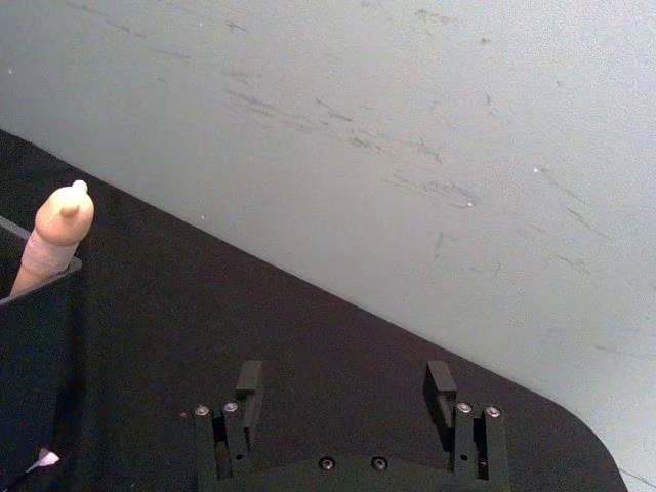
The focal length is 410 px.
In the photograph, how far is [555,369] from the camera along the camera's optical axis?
421 millimetres

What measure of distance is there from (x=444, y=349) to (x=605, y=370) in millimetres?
160

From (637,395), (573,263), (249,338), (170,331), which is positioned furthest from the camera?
(637,395)

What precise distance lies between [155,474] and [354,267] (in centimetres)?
26.6

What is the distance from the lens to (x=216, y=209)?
0.466 m

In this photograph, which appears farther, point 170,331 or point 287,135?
point 287,135

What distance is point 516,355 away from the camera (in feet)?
1.402

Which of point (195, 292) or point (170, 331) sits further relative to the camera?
point (195, 292)

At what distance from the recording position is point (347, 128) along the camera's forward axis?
39.2 cm

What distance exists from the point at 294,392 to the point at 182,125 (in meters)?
0.306

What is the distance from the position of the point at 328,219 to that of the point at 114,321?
0.223m

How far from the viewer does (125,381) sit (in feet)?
0.933

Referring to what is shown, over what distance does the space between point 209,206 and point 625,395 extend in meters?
0.488

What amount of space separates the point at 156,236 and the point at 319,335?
20.2cm

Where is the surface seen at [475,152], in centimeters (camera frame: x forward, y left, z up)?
(36.8, -13.6, 8.6)

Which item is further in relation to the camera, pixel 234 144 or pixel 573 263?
pixel 234 144

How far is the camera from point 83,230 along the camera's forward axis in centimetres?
14.9

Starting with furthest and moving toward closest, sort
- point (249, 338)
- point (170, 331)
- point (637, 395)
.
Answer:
point (637, 395)
point (249, 338)
point (170, 331)

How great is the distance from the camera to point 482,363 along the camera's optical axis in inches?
17.48

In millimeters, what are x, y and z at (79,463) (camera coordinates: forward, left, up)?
(236, 145, -128)

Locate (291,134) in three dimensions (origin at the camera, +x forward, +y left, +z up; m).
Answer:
(0.411, 0.035, 0.114)

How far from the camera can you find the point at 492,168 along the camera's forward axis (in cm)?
36.9

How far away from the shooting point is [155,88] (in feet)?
1.428
